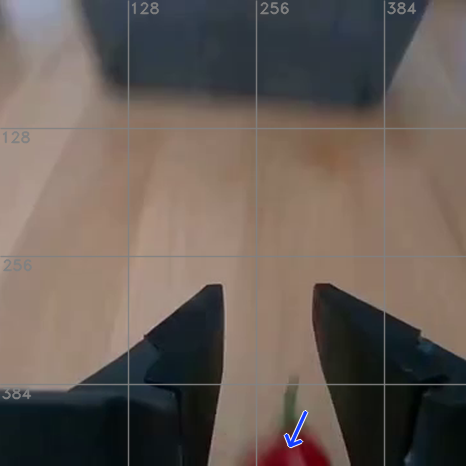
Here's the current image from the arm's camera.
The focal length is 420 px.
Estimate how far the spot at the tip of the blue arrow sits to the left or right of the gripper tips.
8 mm to the right.
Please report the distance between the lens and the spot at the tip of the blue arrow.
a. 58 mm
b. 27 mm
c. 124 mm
c
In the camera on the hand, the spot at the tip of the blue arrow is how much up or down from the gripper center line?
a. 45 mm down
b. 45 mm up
a
